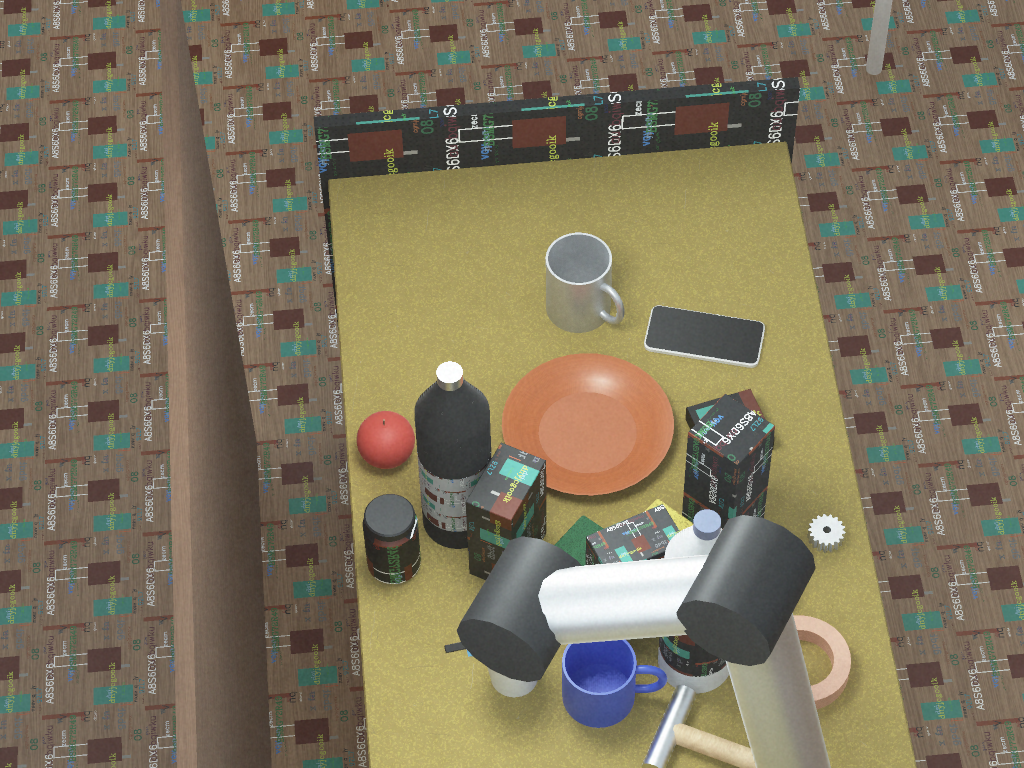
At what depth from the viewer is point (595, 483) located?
3.170m

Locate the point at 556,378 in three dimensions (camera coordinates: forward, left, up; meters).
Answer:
(3.261, -0.057, 0.007)

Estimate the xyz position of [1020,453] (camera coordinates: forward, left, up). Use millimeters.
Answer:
(3976, -792, -108)

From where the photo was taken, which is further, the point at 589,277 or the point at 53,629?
the point at 53,629

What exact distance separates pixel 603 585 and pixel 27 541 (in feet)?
5.488

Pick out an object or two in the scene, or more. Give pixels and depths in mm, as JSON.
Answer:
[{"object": "jar", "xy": [391, 539], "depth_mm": 3020}]

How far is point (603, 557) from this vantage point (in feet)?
9.617

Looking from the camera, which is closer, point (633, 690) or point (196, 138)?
point (633, 690)

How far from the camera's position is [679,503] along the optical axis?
3.166 meters

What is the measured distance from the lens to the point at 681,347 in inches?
129.70

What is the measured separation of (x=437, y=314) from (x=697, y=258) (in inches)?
13.97

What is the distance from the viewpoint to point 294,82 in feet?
14.585

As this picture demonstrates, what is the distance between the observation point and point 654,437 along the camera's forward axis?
10.522 ft

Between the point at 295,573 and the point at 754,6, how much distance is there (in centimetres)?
139.0

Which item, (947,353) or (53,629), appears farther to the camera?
(947,353)

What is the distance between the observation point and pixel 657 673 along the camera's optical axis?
116.34 inches

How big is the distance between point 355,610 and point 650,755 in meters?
0.979

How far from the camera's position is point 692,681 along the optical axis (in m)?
2.990
